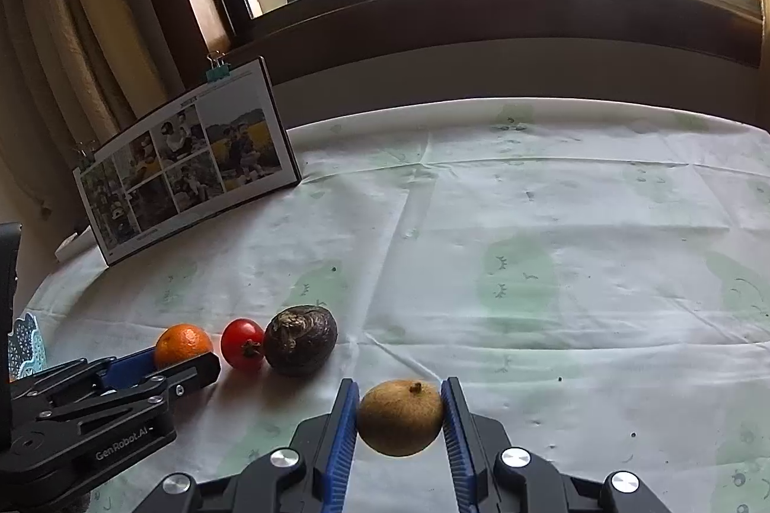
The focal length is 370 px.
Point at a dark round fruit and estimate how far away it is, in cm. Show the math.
Location: (299, 334)
Edges: (300, 305), (300, 375)
Apparent span = 375 - 305 = 70 px
Actual span ≈ 3.6 cm
Depth = focal length × actual span / apparent span = 370 × 3.6 / 70 = 19.0 cm
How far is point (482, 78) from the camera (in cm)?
55.5
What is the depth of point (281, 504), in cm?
6.5
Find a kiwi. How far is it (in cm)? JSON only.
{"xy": [401, 414], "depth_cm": 10.6}
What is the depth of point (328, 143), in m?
0.39
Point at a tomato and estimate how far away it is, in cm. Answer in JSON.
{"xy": [243, 336], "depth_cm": 18.1}
